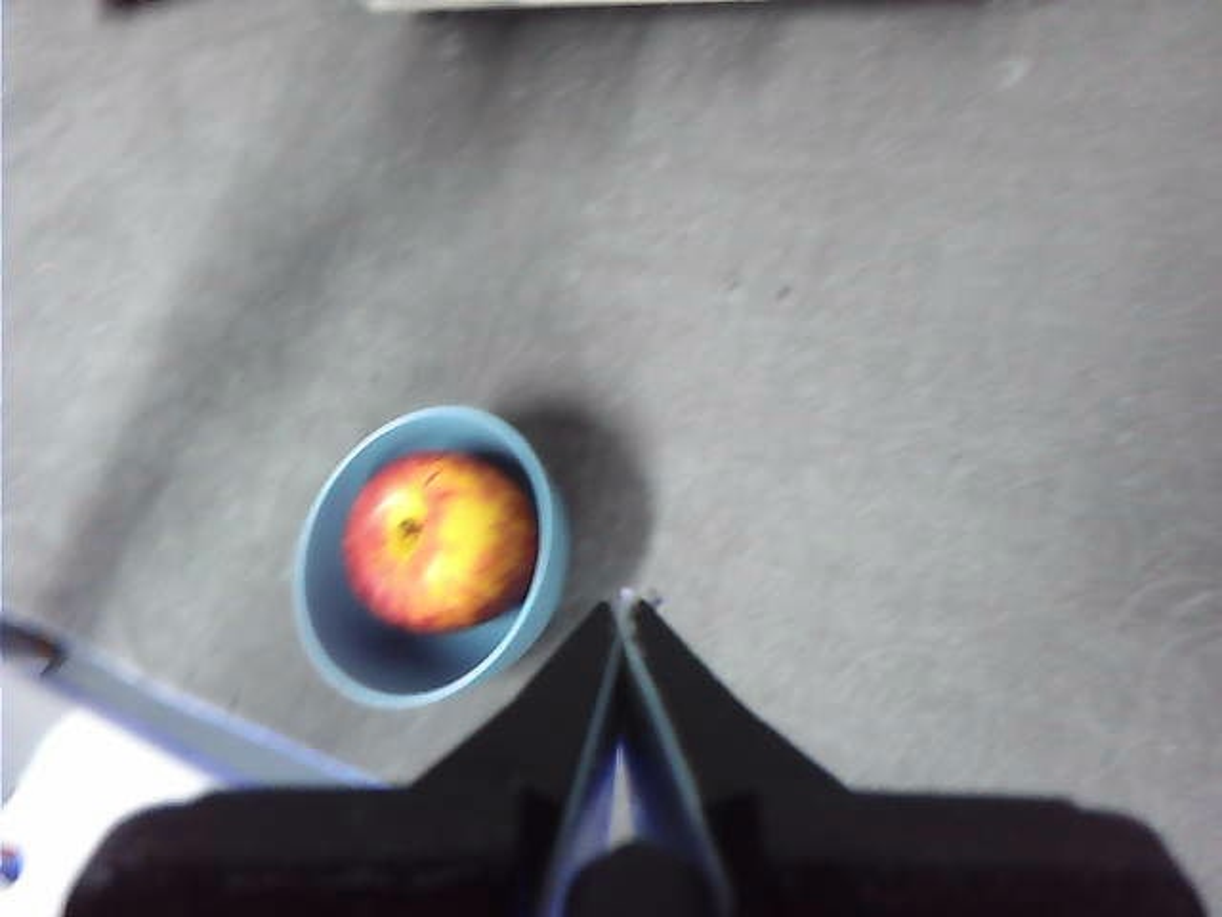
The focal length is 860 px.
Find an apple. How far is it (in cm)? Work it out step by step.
Location: (440, 533)
Endpoints: (440, 451), (440, 631)
Size in pixels = 631 - 451 = 180 px
Actual size ≈ 7.3 cm
Depth = focal length · actual size / size in pixels = 860 · 7.3 / 180 = 34.9 cm
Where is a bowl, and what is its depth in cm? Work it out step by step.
Location: (379, 663)
Endpoints: (299, 629), (552, 484)
Size in pixels = √((552 - 299)² + (629 - 484)²) = 292 px
Actual size ≈ 12.3 cm
Depth = focal length · actual size / size in pixels = 860 · 12.3 / 292 = 36.2 cm
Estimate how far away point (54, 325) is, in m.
0.58
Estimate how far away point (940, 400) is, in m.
0.34
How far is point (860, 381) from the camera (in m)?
0.35
